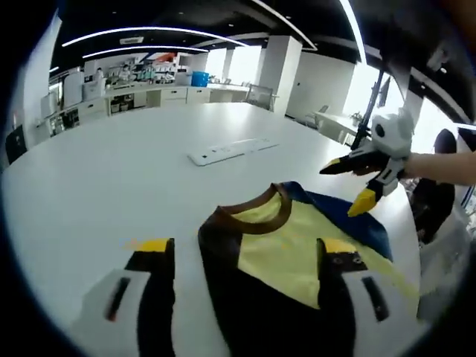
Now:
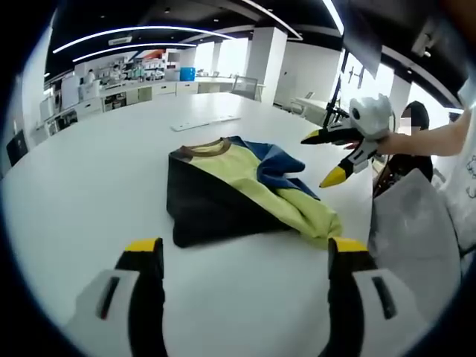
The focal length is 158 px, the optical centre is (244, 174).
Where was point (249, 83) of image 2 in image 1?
[263, 93]
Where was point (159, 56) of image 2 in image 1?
[170, 60]
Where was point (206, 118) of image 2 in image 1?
[237, 142]
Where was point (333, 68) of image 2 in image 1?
[347, 81]
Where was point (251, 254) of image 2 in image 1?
out of view
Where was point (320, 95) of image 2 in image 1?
[333, 109]
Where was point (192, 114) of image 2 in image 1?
[215, 133]
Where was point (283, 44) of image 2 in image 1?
[298, 54]
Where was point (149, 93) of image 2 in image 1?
[158, 97]
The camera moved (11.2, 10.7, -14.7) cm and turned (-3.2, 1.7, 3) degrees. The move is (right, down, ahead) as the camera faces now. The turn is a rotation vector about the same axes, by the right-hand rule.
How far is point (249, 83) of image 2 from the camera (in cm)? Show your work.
Match in image 1: (263, 93)
Lens distortion: too large to triangulate
Depth ≈ 272.5 cm
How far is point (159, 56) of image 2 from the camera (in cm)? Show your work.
Match in image 1: (170, 60)
Lens distortion: too large to triangulate
Depth ≈ 434.8 cm
